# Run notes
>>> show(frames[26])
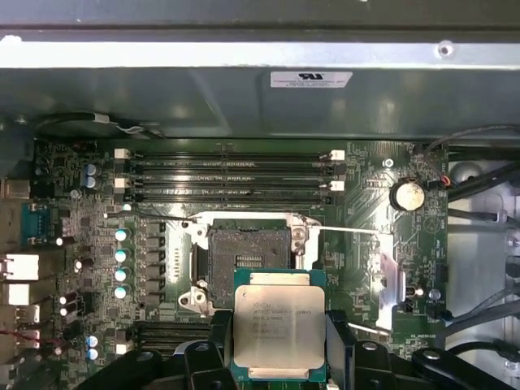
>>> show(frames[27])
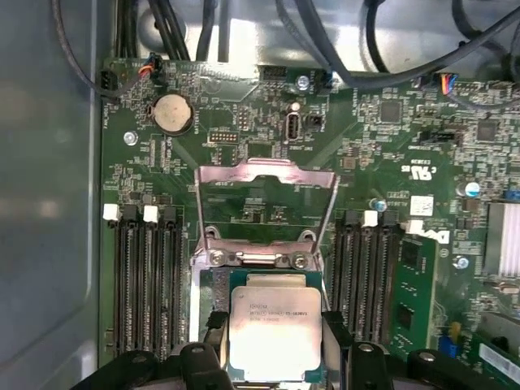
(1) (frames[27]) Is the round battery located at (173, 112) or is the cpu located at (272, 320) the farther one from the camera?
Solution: the round battery
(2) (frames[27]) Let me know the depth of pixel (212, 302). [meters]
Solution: 0.180 m
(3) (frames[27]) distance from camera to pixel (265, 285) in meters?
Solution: 0.156 m
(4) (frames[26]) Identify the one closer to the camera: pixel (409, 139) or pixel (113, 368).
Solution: pixel (113, 368)
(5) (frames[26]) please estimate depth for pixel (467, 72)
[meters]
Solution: 0.087 m
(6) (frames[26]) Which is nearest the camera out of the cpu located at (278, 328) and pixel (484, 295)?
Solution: the cpu located at (278, 328)
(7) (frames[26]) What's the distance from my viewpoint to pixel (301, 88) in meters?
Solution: 0.135 m
